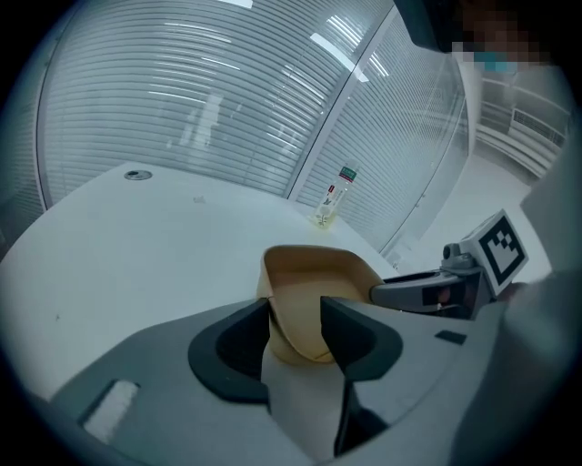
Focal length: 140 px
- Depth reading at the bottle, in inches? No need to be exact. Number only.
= 14
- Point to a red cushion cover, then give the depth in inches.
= red cushion cover not visible
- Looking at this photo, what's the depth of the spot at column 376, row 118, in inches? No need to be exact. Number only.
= 17
